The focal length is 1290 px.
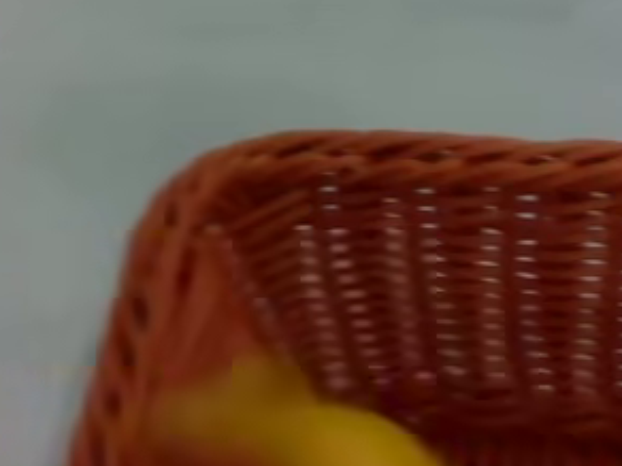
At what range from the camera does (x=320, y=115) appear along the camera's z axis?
1.669 feet

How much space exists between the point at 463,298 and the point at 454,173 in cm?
5.1

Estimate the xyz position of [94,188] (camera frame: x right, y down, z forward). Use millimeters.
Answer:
(-83, -17, 499)

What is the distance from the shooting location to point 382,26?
53.1 cm

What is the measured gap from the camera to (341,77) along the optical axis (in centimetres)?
51.8

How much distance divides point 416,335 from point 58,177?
0.175 meters

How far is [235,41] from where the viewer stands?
53.4 centimetres

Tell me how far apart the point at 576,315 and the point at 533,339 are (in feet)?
0.055

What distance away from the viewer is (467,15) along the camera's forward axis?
1.739 ft

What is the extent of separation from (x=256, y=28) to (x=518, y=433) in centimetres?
21.1

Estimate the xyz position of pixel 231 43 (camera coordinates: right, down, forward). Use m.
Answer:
(-0.033, -0.079, 0.534)

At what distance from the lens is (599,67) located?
50.9 cm

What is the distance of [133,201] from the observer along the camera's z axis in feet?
1.624

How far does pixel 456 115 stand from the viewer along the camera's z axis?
0.501m

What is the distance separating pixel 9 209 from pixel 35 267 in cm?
3.0

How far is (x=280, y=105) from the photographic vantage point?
20.21 inches

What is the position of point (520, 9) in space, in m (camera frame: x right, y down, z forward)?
(0.086, -0.091, 0.530)

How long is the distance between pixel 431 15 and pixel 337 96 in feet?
0.184
